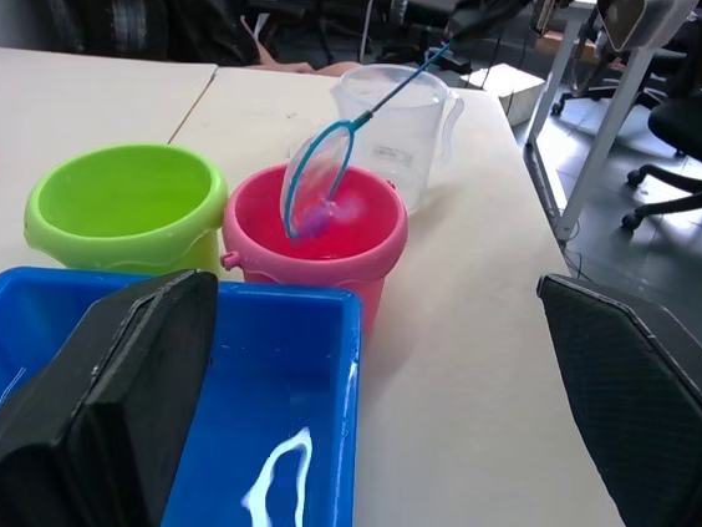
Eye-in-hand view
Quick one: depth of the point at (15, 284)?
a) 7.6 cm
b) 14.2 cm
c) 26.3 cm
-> c)
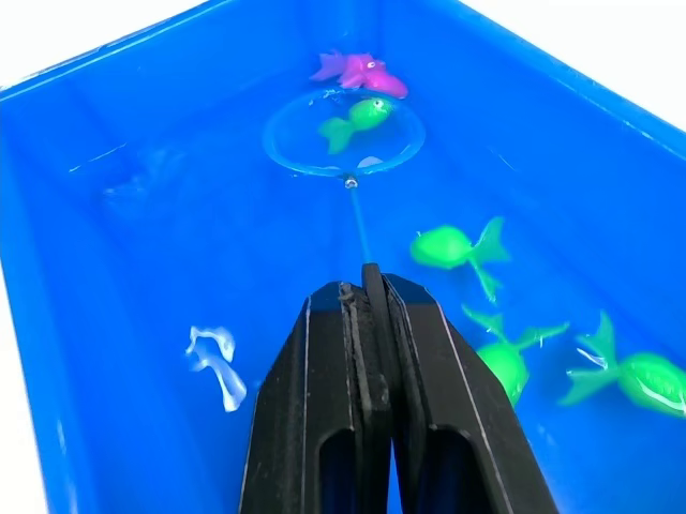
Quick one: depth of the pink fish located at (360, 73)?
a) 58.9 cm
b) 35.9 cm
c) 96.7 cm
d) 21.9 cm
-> d)
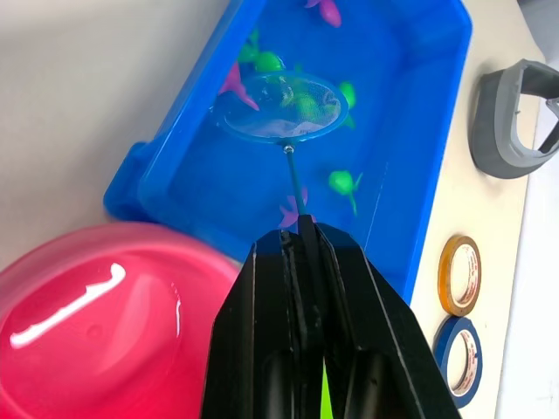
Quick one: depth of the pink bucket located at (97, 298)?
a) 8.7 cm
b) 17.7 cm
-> b)
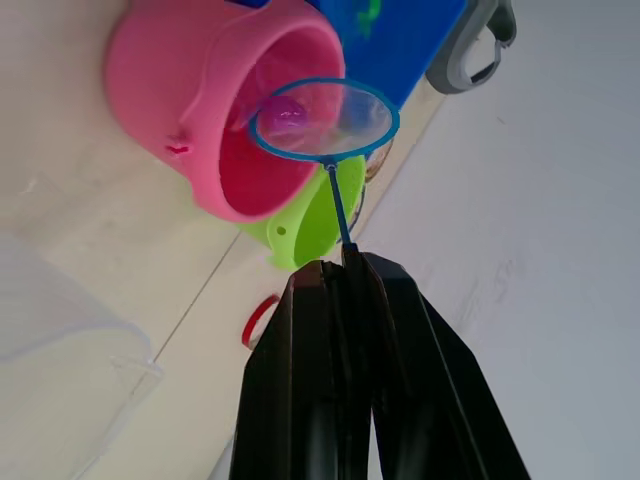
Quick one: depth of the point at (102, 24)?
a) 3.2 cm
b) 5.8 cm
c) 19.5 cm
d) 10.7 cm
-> c)
